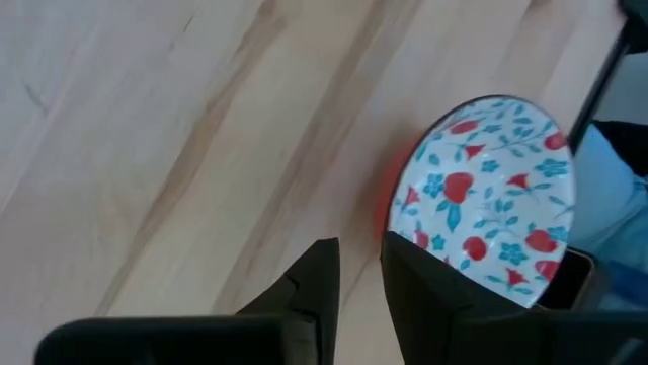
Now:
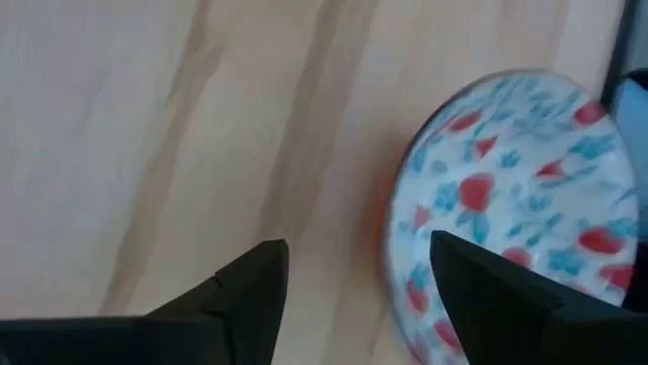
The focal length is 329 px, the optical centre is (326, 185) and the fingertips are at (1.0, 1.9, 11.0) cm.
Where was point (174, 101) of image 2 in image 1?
[240, 56]
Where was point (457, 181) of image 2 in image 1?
[444, 175]
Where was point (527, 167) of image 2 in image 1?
[500, 175]
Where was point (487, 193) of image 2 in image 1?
[465, 189]
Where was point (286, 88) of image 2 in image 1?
[328, 67]
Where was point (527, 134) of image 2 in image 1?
[507, 148]
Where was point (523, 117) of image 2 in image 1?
[508, 134]
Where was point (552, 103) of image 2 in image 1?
[531, 128]
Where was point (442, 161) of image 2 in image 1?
[437, 156]
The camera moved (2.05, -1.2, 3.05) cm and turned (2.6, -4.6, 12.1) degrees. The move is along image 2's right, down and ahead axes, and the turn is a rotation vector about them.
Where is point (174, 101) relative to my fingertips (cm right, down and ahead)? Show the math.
Same point in image 1: (240, 56)
Lens distortion: small
With the camera's turn undone = (240, 56) rotated by (-2.6, 4.6, -12.1) degrees = (246, 93)
Parallax in x = 246 - 174 = 72 px
Pixels from centre = 246 - 326 = -80 px
Depth = (focal length * move right - pixels from centre * move ahead) / parallax = (329 * 2.05 - (-80) * 3.05) / 72 = (674.45 - (-244)) / 72 = 918.45 / 72 = 12.8 cm
Right of the camera = (x - centre x) * depth / focal length = (174 - 326) * 12.8 / 329 = -5.9 cm
Down from the camera = (y - centre y) * depth / focal length = (101 - 185) * 12.8 / 329 = -3.3 cm
Offset = (right, down, depth) - fingertips = (-5.9, -3.3, 12.8) - (1.0, 1.9, 11.0) = (-6.9, -5.2, 1.8) cm
Between the fingers? no
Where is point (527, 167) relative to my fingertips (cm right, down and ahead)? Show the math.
Same point in image 1: (500, 175)
Lens distortion: small
With the camera's turn undone = (500, 175) rotated by (-2.6, 4.6, -12.1) degrees = (530, 149)
Parallax in y = 149 - 167 = -18 px
Pixels from centre = 149 - 185 = -36 px
Depth = (focal length * move down - pixels from centre * move ahead) / parallax = (329 * (-1.2) - (-36) * 3.05) / (-18) = (-394.8 - (-109.8)) / (-18) = -285 / (-18) = 15.8 cm
Right of the camera = (x - centre x) * depth / focal length = (527 - 326) * 15.8 / 329 = 9.7 cm
Down from the camera = (y - centre y) * depth / focal length = (167 - 185) * 15.8 / 329 = -0.9 cm
Offset = (right, down, depth) - fingertips = (9.7, -0.9, 15.8) - (1.0, 1.9, 11.0) = (8.7, -2.8, 4.8) cm
Between the fingers? no
